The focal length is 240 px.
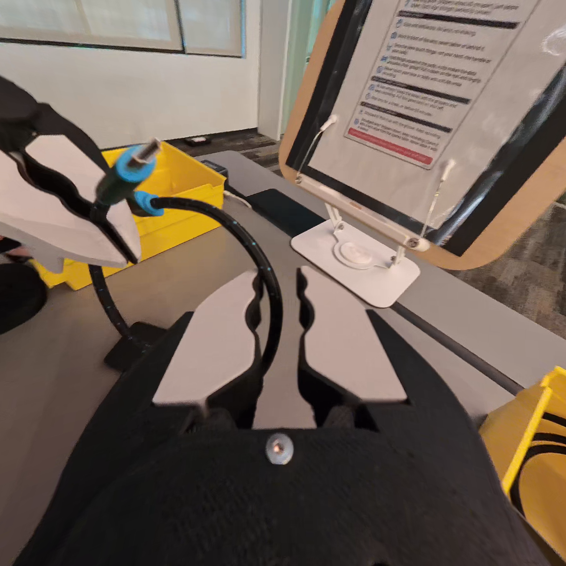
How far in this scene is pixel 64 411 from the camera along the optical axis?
248 millimetres

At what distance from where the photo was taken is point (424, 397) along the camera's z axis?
64 mm

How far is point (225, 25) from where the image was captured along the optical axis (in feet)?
8.048

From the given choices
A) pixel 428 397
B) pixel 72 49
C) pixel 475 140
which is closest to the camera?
pixel 428 397

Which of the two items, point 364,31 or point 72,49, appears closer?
point 364,31

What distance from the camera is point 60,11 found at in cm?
172.0

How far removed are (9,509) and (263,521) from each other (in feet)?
1.022

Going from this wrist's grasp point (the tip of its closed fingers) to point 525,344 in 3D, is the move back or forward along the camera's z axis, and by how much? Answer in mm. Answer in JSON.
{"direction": "forward", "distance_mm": 230}

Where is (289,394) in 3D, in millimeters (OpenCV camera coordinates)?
(8, 134, 285)

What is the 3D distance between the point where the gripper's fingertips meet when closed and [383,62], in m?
0.314

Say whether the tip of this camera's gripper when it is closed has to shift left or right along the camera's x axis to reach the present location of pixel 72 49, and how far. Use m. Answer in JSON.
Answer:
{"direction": "left", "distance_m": 1.619}

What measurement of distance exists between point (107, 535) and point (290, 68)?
3.898m

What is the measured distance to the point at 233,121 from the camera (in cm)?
304.6

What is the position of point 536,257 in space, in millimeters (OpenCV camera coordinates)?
(2011, -205, 1887)

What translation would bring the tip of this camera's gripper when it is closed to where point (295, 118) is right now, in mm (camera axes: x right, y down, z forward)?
(21, -250, 226)

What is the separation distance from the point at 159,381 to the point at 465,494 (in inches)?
2.99

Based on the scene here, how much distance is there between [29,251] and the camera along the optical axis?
0.445ft

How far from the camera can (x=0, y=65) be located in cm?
164.8

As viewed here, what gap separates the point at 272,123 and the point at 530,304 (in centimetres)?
322.7

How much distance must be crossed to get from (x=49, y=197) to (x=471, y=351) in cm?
48.7

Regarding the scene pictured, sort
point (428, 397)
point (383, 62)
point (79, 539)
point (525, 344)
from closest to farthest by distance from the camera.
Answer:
point (79, 539) → point (428, 397) → point (383, 62) → point (525, 344)

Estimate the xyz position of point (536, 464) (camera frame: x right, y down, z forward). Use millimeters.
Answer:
(275, 197, 258)

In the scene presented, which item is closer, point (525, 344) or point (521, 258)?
point (525, 344)

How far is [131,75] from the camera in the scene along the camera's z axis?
2.140m

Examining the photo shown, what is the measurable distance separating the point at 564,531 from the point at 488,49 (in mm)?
463

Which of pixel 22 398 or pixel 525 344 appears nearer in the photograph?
pixel 22 398

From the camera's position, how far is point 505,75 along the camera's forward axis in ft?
0.731
